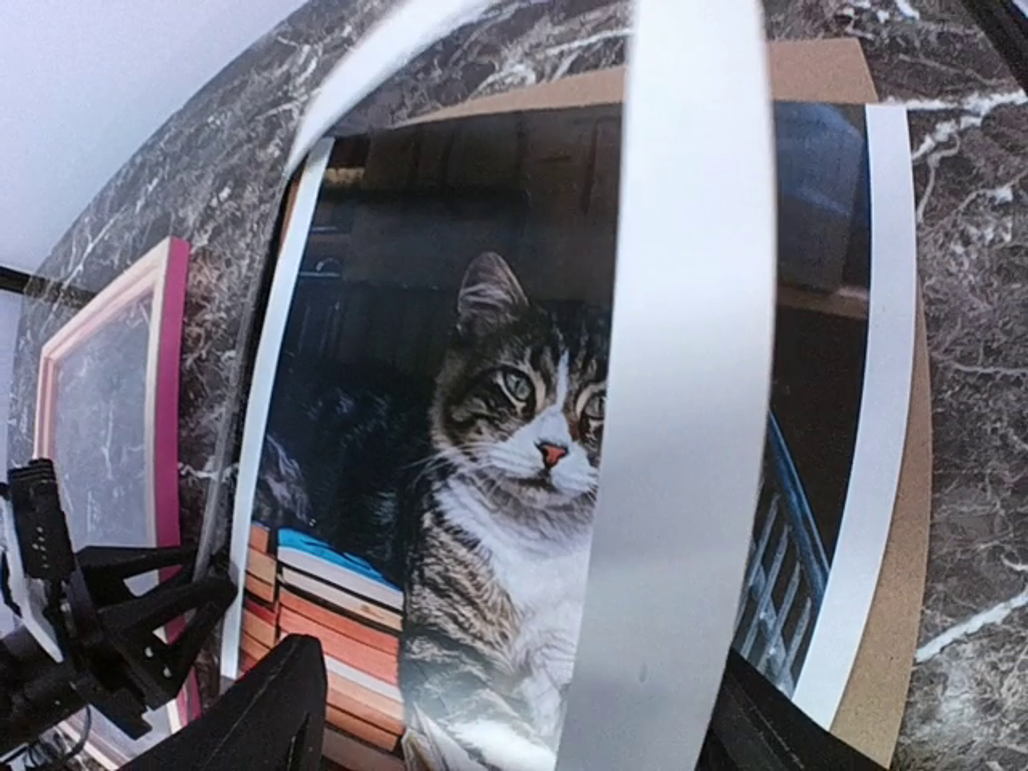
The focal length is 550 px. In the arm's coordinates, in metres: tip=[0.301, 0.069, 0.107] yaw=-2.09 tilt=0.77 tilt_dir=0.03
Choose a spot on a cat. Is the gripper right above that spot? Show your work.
Cat: pixel (493, 590)
Going straight down, the gripper lands at: (629, 586)
Gap right in the image ≈ -0.053 m
Gap up in the image ≈ -0.004 m
Image right, in the arm's axes = (cos(yaw), sin(yaw)) = (cos(-2.09), sin(-2.09)) = (-0.496, -0.868)
Image up, in the arm's axes = (-sin(yaw), cos(yaw)) = (0.868, -0.496)
Move = gap right × image right + gap up × image up = -0.053 × (-0.496, -0.868) + (-0.004) × (0.868, -0.496) = (0.023, 0.048) m
Goal = tip + move = (0.301, 0.069) + (0.023, 0.048) = (0.324, 0.117) m
Distance to move = √(0.023² + 0.048²) = 0.053 m
Lined up (within 0.02 m)? 0.053 ≥ 0.02, so no
